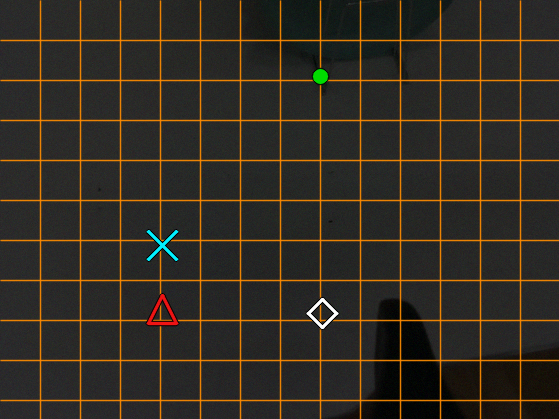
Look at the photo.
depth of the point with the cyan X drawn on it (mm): 468
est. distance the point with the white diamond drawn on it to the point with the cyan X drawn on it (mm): 152
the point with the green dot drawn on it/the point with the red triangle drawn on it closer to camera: point with the red triangle drawn on it
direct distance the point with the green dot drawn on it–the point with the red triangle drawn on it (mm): 285
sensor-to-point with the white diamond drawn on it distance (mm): 434
